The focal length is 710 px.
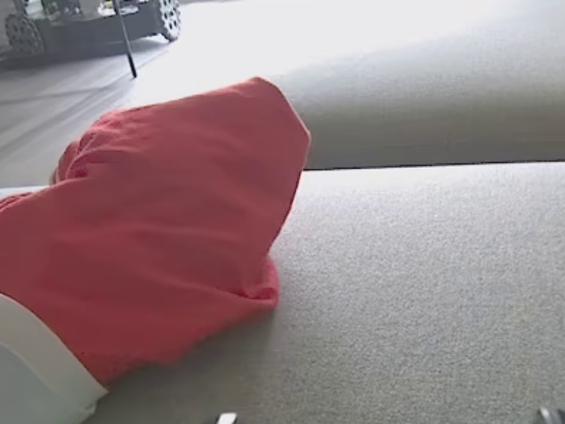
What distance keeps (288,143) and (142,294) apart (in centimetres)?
10.8

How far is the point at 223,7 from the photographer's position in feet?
12.907

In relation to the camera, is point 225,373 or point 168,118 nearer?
point 225,373

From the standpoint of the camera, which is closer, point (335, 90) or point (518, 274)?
point (518, 274)

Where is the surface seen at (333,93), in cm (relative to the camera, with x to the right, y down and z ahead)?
(5.3, -11.3, 74.1)

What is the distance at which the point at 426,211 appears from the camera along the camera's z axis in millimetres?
388

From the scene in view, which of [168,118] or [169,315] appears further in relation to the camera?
[168,118]

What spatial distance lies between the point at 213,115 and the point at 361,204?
124 millimetres

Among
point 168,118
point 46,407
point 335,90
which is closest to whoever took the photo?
point 46,407

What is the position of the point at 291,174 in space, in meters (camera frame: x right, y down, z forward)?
(0.005, -0.017, 0.343)

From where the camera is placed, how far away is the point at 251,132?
1.068 ft

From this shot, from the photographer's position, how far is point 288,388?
26.4 cm

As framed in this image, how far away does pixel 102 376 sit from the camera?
266mm

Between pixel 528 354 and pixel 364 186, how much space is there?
200 millimetres

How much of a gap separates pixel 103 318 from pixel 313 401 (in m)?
0.083

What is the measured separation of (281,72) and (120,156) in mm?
567

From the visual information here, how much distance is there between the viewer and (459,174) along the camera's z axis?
1.444ft

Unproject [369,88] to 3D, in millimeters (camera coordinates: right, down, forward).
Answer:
(88, -119, 736)

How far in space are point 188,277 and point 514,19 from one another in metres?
0.735

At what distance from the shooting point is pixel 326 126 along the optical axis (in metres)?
0.705

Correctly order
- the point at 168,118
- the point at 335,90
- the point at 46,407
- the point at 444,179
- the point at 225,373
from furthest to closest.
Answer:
the point at 335,90, the point at 444,179, the point at 168,118, the point at 225,373, the point at 46,407

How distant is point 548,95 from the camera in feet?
2.169

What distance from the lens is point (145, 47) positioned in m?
3.264
